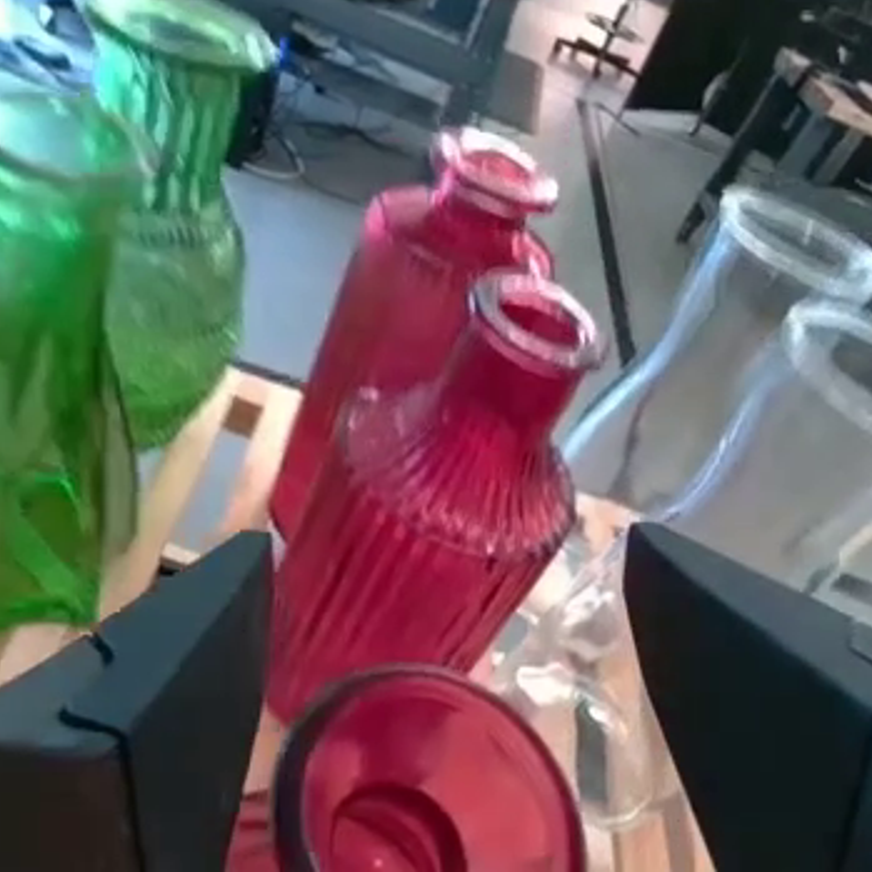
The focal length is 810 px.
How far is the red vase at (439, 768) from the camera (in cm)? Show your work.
Physical span ≈ 4.0 cm
Endpoints: (278, 768), (560, 768)
Span in the image = 560 - 278 = 282 px
Distance = focal length × physical span / span in the image = 810 × 4.0 / 282 = 11.5 cm
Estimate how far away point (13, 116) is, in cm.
15.1
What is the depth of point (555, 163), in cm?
405.4
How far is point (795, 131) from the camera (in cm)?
322.0
